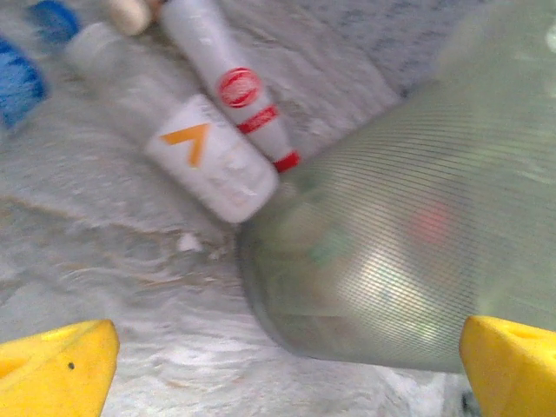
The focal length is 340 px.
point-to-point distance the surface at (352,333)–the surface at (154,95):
27.7 cm
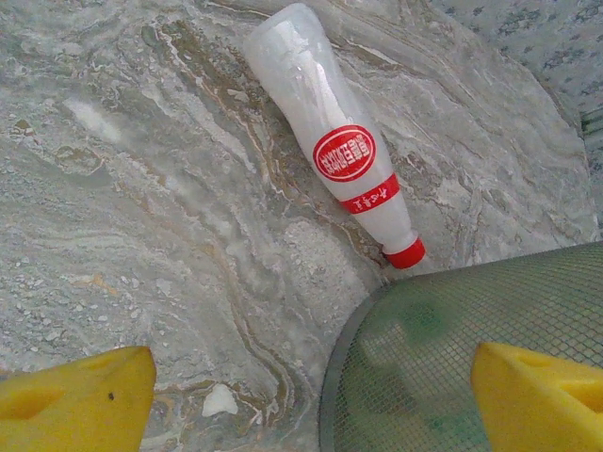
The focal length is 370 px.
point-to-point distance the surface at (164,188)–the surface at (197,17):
13.0 cm
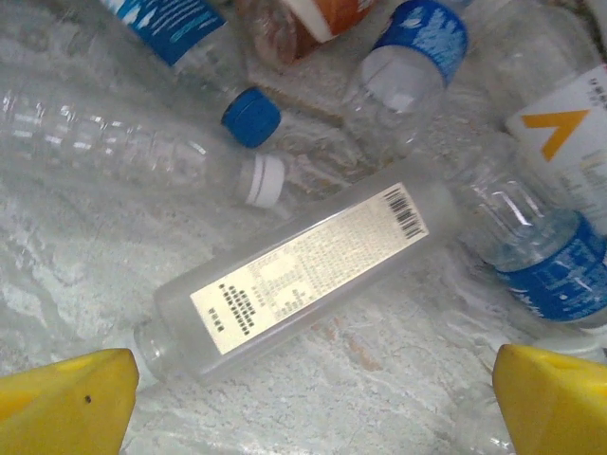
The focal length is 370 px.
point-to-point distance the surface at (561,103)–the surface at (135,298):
29.8 cm
